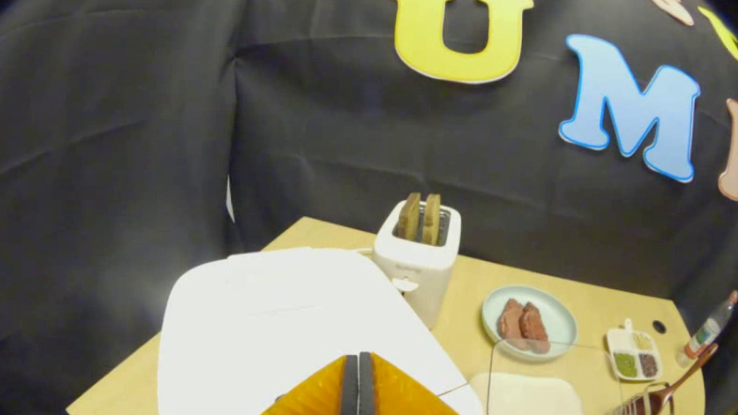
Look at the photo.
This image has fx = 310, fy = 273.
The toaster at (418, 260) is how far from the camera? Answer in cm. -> 43.4
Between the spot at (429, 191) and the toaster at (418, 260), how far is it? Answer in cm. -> 34.2
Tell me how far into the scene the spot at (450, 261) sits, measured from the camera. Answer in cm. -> 43.9
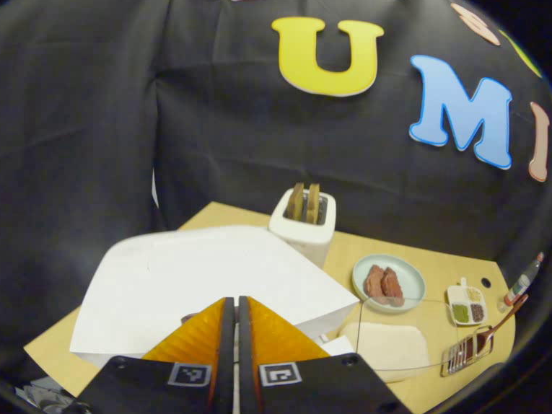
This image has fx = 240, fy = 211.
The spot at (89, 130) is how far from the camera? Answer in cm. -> 53.1
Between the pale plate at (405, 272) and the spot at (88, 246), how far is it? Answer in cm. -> 108.0
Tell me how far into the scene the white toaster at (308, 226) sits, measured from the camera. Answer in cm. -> 45.4
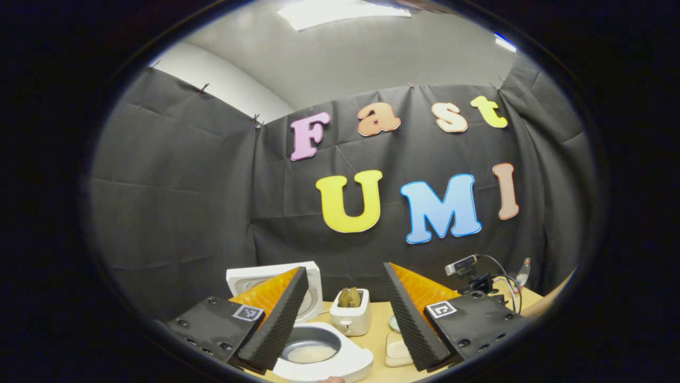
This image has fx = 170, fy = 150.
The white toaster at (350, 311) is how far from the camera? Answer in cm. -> 45.5
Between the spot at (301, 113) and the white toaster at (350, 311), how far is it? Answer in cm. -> 135.0
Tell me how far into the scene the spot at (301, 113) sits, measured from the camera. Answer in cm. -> 110.5
